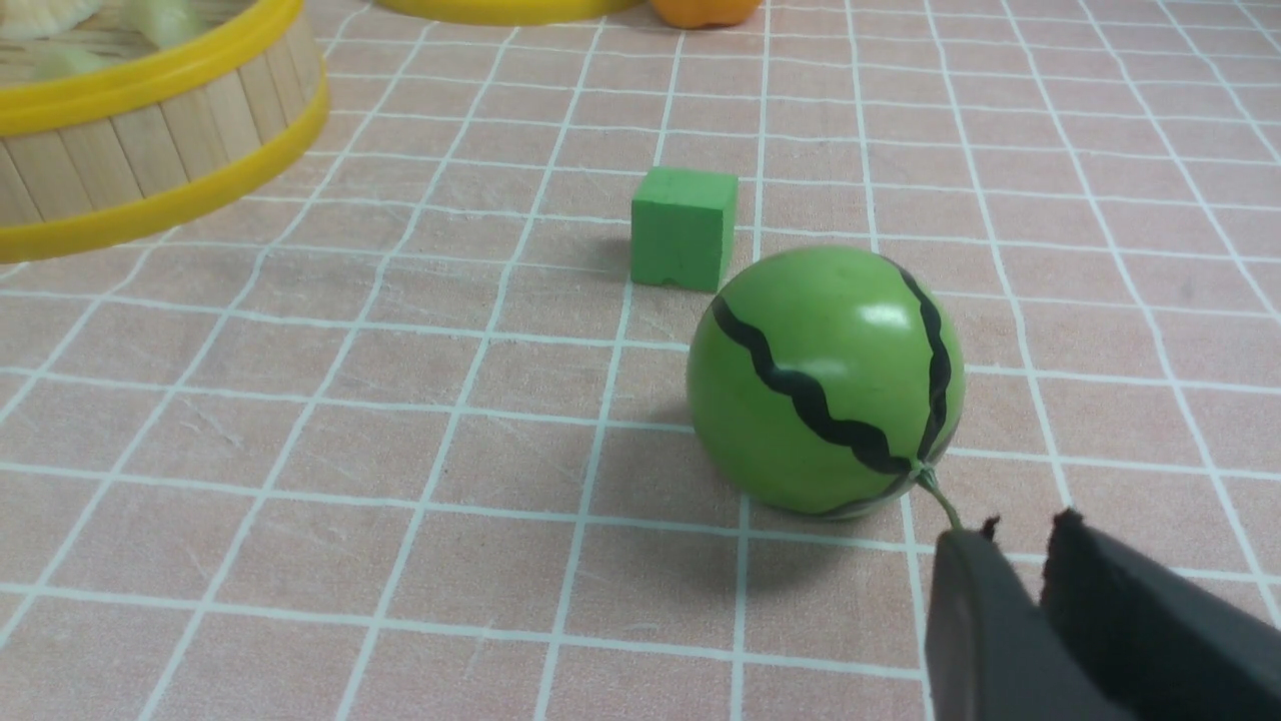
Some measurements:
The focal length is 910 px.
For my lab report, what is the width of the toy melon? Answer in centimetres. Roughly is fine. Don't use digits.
Seven centimetres
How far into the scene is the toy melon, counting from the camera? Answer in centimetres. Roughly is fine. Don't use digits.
Twenty-two centimetres
